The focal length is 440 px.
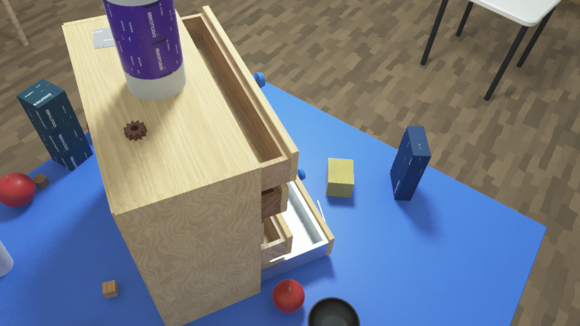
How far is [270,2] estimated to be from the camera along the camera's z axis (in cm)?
269.0

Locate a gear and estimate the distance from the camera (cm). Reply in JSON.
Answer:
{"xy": [135, 130], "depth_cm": 60.4}

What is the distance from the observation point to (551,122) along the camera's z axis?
2163 mm

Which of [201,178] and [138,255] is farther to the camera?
[138,255]

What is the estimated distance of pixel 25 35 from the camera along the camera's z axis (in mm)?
2364

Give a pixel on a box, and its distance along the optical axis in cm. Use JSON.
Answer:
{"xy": [55, 123], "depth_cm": 96.8}

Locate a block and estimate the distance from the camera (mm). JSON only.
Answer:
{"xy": [109, 289], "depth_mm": 874}

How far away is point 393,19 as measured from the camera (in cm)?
264.7

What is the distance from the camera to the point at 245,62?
7.626 ft

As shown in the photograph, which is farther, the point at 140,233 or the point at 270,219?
the point at 270,219

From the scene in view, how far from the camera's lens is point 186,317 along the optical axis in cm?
84.4

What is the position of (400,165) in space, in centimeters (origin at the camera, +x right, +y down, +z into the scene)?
(25.7, 0.7, 103.5)

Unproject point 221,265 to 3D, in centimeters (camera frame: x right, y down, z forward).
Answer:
(-11.6, 17.2, 74.7)

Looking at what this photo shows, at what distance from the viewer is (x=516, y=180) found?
1.922 m

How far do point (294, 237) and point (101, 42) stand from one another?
0.545 m

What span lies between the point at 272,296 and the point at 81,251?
1.381 ft

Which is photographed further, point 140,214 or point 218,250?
point 218,250

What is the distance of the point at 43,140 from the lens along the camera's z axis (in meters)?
1.032

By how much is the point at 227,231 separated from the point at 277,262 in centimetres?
24.0

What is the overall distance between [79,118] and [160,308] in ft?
4.974
